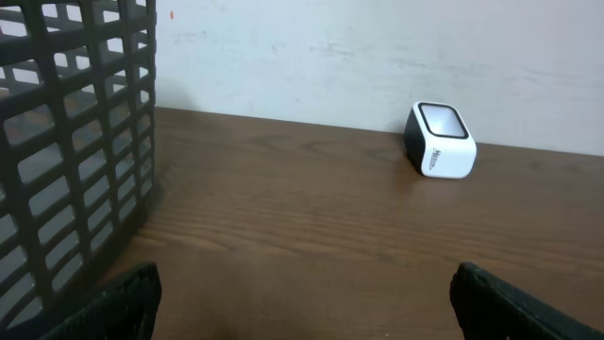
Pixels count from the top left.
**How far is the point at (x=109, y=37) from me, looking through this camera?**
Around 20.5 cm

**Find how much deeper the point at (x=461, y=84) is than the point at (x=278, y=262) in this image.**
Around 26.9 cm

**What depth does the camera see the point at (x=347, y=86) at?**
Around 56.9 cm

